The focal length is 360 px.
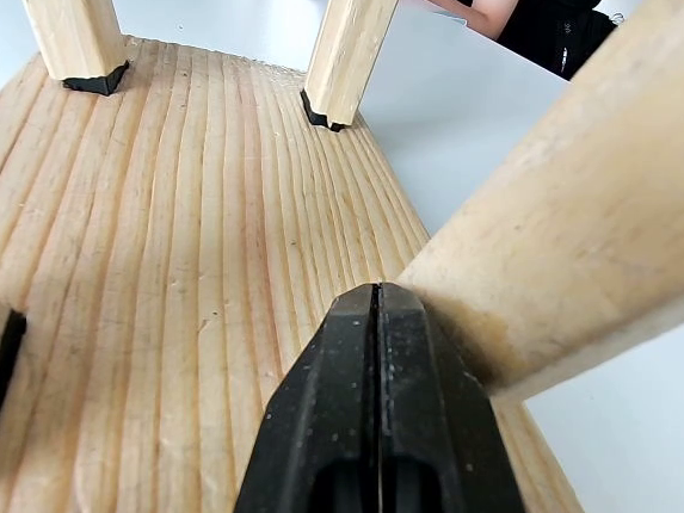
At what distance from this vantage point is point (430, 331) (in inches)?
2.71

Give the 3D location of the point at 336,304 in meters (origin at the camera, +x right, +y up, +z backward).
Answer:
(-0.001, -0.011, -0.084)

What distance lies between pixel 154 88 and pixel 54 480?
0.162 metres

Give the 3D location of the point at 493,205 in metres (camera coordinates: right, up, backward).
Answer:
(0.031, 0.010, -0.072)

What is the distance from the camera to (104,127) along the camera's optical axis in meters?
0.148

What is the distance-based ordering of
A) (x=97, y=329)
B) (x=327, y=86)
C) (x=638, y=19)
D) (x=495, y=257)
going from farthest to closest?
(x=327, y=86) → (x=97, y=329) → (x=495, y=257) → (x=638, y=19)

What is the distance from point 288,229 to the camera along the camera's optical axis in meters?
0.130

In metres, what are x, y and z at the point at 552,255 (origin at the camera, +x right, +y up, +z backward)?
(0.038, 0.000, -0.063)

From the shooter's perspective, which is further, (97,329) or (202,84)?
(202,84)

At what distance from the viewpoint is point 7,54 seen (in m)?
0.190

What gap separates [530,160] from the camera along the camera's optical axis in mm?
67

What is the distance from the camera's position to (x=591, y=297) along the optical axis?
5.8 centimetres

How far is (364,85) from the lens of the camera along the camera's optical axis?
7.58 inches

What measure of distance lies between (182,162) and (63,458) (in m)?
0.101

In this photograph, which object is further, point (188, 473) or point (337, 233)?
point (337, 233)

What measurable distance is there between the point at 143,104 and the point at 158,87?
0.019 meters

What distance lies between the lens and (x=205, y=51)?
23.7 centimetres

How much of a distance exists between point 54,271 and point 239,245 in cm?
4.7

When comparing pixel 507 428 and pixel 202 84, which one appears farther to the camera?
pixel 202 84

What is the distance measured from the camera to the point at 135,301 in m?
0.099

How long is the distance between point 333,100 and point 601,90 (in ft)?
0.493

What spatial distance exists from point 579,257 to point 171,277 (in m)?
0.100

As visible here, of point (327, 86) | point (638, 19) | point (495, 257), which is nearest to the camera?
point (638, 19)
